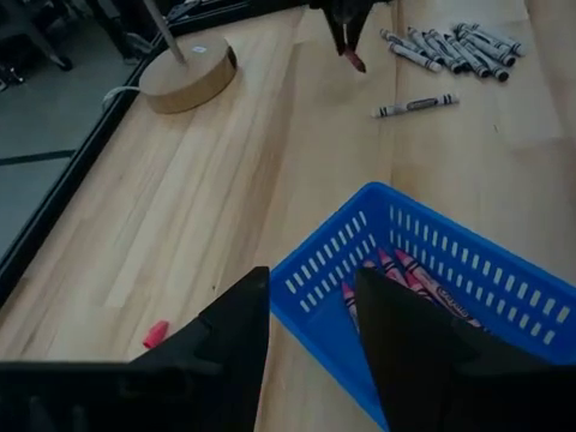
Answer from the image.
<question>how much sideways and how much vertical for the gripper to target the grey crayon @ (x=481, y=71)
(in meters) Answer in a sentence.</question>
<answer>It needs 0.183 metres to the right and 0.063 metres up.</answer>
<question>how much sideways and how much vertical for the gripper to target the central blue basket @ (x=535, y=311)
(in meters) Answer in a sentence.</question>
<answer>It needs 0.129 metres to the right and 0.065 metres down.</answer>
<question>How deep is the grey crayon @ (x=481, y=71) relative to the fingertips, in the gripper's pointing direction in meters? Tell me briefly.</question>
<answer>About 0.309 metres along the axis.</answer>
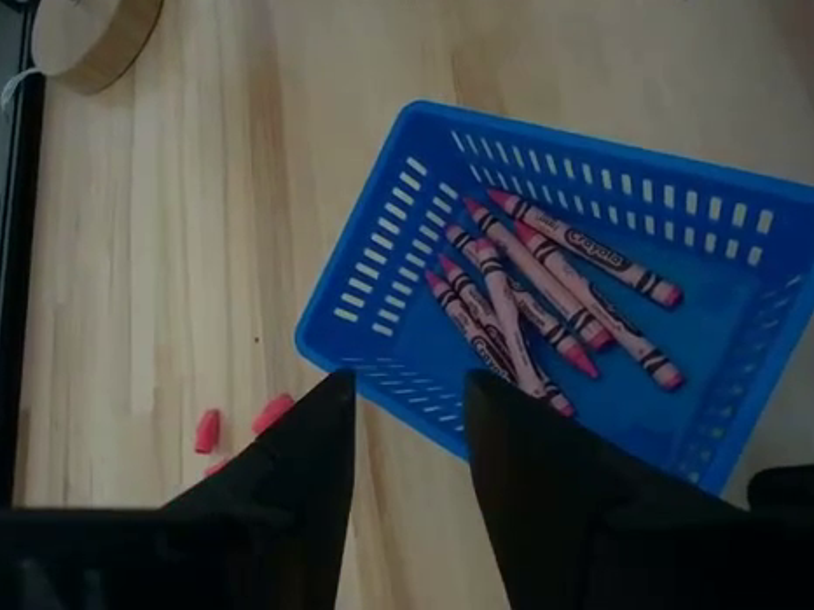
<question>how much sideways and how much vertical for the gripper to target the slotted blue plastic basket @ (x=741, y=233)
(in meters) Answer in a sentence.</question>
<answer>It needs 0.110 metres to the right and 0.014 metres up.</answer>
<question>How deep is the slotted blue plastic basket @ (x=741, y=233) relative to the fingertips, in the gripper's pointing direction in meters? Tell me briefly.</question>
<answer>About 0.081 metres along the axis.</answer>
